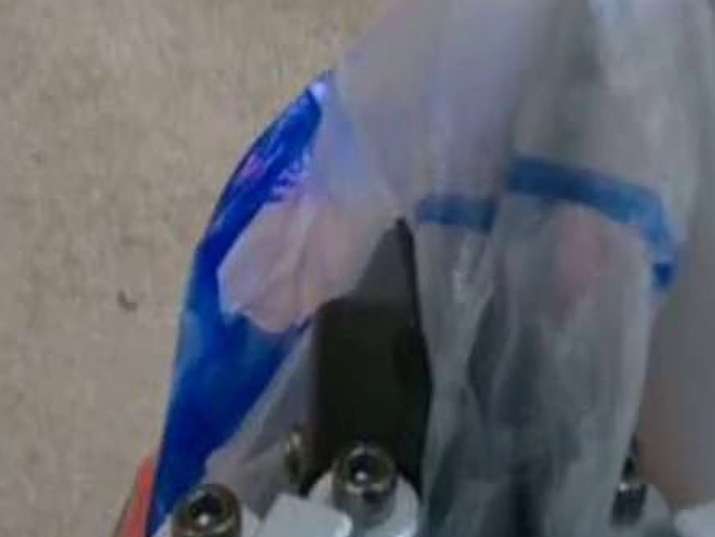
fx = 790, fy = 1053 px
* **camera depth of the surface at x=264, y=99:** 0.540 m
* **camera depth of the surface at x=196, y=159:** 0.507 m
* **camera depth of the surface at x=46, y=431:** 0.424 m
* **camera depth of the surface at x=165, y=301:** 0.473 m
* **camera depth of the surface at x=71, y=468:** 0.425 m
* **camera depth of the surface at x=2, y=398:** 0.418 m
